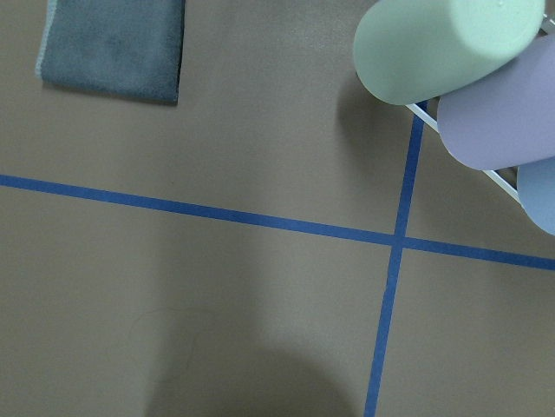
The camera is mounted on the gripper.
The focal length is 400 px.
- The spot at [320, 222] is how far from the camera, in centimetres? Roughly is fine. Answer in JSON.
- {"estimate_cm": 36}
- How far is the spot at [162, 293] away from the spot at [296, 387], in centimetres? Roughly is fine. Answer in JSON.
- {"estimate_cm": 15}
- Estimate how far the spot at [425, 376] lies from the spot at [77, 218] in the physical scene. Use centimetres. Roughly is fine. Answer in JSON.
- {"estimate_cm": 34}
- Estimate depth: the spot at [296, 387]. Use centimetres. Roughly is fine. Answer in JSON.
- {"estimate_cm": 36}
